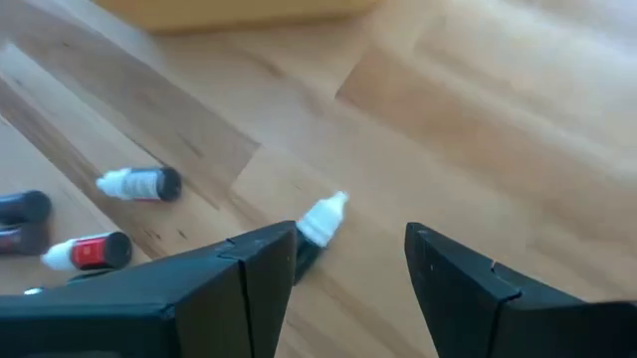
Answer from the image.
Query: Distance of the white cap at (320, 221) from the lens?
A: 0.162 metres
B: 0.242 metres
C: 0.109 metres
D: 0.073 metres
Result: A
Query: lateral delta fingertips to the white cap at (320, 221)
Result: Left 0.012 metres.
